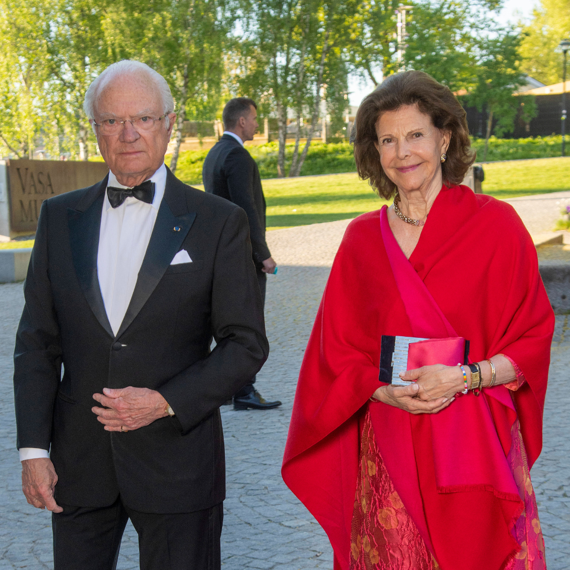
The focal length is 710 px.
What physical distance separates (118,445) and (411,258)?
1.22 metres

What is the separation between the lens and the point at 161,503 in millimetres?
2211

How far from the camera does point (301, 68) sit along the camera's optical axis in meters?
34.6

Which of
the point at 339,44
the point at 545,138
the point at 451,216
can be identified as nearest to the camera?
the point at 451,216

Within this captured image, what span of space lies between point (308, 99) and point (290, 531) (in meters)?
33.1

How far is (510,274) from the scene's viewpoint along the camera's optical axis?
249cm

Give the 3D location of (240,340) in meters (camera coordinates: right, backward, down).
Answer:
(-0.14, -2.23, 0.18)

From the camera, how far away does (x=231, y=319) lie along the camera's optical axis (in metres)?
2.22

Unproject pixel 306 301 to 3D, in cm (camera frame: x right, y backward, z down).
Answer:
(33, -1091, 25)

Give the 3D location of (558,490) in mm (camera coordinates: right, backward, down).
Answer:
(1743, -4523, 1309)

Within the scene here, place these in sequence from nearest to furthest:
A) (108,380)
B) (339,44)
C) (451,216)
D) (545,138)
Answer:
1. (108,380)
2. (451,216)
3. (339,44)
4. (545,138)

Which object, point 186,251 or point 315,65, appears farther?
point 315,65

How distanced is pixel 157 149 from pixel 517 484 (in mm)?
1691

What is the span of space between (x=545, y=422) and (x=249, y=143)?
46.7 meters

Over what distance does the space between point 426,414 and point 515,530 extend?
1.58ft

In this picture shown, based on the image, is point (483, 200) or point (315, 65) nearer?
point (483, 200)

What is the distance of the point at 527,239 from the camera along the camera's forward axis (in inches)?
100

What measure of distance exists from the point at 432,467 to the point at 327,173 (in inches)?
1476

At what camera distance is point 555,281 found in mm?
8945

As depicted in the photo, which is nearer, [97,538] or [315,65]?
[97,538]

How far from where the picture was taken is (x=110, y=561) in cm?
232

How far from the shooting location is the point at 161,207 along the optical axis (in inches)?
91.0

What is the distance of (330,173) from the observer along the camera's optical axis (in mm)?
39062
